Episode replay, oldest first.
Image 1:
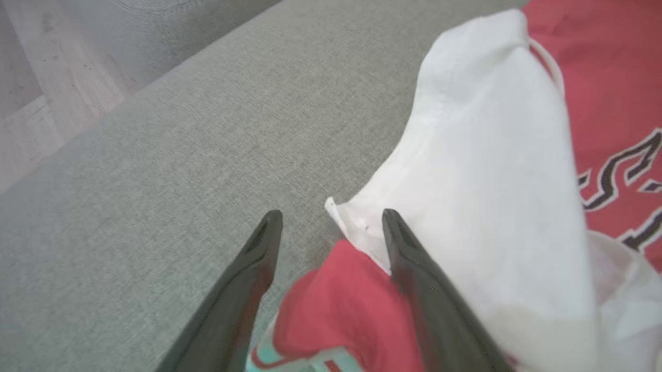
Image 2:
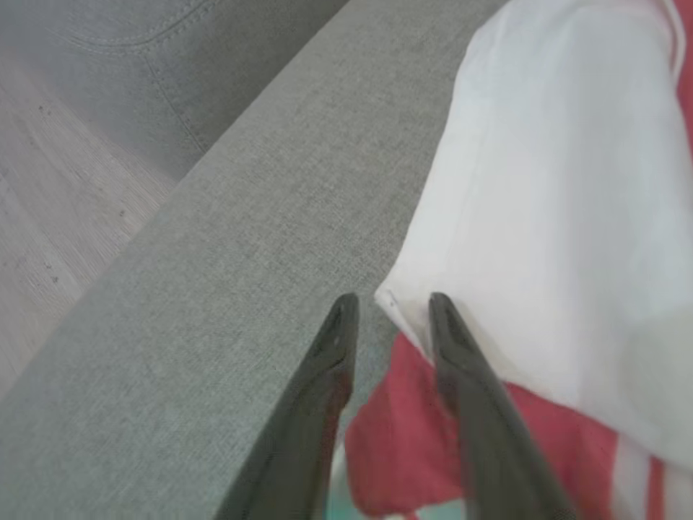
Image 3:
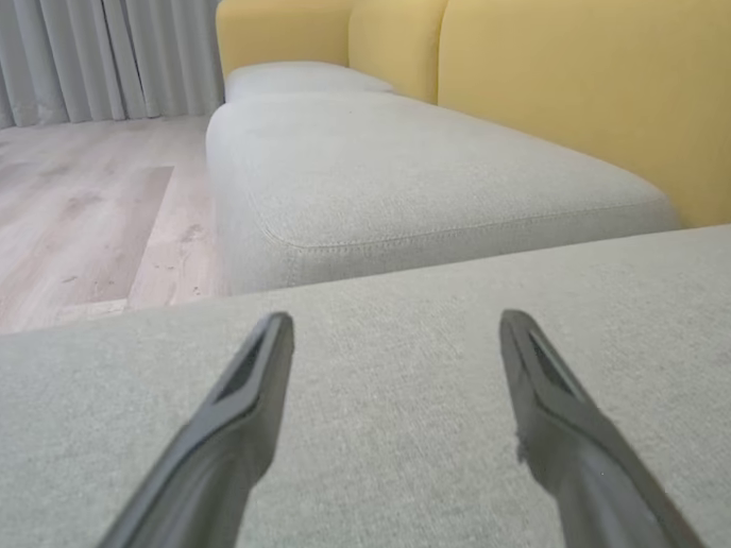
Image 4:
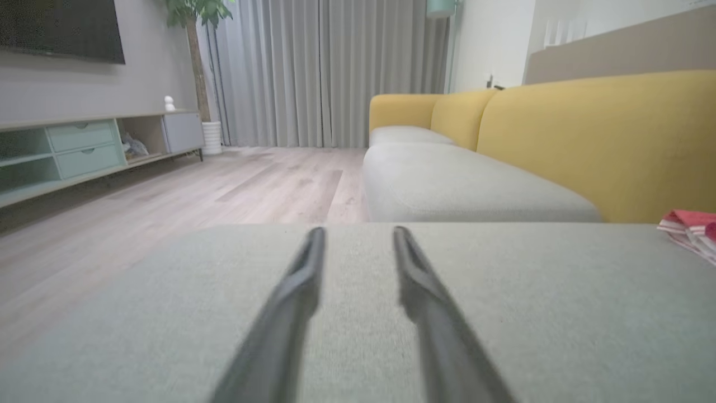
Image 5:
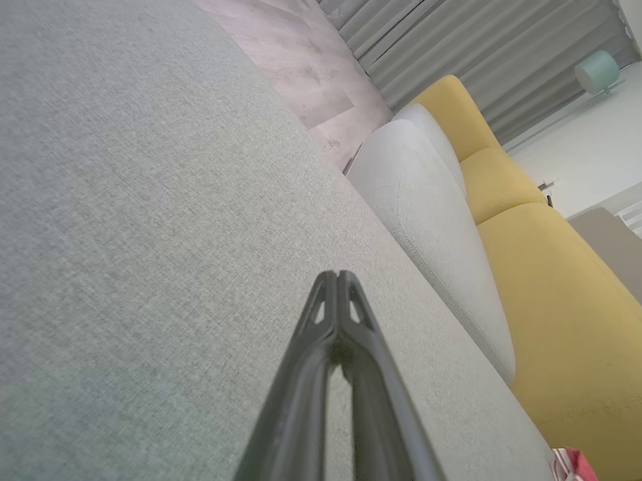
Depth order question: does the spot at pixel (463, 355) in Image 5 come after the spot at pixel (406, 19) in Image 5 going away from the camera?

No.

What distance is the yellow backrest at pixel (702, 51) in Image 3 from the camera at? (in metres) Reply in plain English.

Measured from the camera, the yellow backrest at pixel (702, 51) in Image 3 is 0.650 metres away.

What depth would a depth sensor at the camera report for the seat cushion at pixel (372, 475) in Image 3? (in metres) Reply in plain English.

Seen from the camera, the seat cushion at pixel (372, 475) in Image 3 lies at a depth of 0.187 metres.

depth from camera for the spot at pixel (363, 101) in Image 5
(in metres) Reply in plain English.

The camera is separated from the spot at pixel (363, 101) in Image 5 by 2.590 metres.

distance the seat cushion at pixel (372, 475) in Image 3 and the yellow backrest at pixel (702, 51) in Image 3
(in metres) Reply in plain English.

Taking depth into account, the seat cushion at pixel (372, 475) in Image 3 and the yellow backrest at pixel (702, 51) in Image 3 are 0.734 metres apart.

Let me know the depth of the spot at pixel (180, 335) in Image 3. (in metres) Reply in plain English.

The picture puts the spot at pixel (180, 335) in Image 3 at a depth of 0.297 metres.

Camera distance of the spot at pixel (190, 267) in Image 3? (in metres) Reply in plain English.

The distance between the lens and the spot at pixel (190, 267) in Image 3 is 1.285 metres.

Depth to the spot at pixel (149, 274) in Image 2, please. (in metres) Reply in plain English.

The spot at pixel (149, 274) in Image 2 has a depth from the camera of 0.157 metres.

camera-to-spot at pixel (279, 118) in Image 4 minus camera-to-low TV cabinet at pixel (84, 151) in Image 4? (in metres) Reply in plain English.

Along the viewing axis, the spot at pixel (279, 118) in Image 4 lies beyond the low TV cabinet at pixel (84, 151) in Image 4 by 2.074 metres.

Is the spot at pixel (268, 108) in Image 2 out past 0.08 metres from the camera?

Yes.

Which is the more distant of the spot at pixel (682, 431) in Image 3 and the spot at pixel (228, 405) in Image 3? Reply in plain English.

For the spot at pixel (682, 431) in Image 3 versus the spot at pixel (228, 405) in Image 3, the deeper object is the spot at pixel (682, 431) in Image 3.

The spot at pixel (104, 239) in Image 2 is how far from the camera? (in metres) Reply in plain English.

The depth of the spot at pixel (104, 239) in Image 2 is 0.656 metres.

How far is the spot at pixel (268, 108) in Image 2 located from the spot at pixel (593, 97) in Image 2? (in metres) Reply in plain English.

Taking depth into account, the spot at pixel (268, 108) in Image 2 and the spot at pixel (593, 97) in Image 2 are 0.132 metres apart.

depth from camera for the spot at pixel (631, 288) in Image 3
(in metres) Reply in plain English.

The camera depth at the spot at pixel (631, 288) in Image 3 is 0.315 metres.

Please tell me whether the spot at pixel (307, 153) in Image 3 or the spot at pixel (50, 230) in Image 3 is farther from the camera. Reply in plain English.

Of the spot at pixel (307, 153) in Image 3 and the spot at pixel (50, 230) in Image 3, the more distant from the viewpoint is the spot at pixel (50, 230) in Image 3.

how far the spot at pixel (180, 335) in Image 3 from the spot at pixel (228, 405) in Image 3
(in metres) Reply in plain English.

distance from the spot at pixel (180, 335) in Image 3 to the spot at pixel (228, 405) in Image 3 is roughly 0.239 metres

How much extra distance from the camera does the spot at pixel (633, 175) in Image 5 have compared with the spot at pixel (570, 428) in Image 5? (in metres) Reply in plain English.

Compared with the spot at pixel (570, 428) in Image 5, the spot at pixel (633, 175) in Image 5 is farther from the lens by 0.921 metres.

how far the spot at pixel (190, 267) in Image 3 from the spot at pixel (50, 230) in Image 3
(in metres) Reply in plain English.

The spot at pixel (190, 267) in Image 3 and the spot at pixel (50, 230) in Image 3 sit about 0.564 metres from each other.

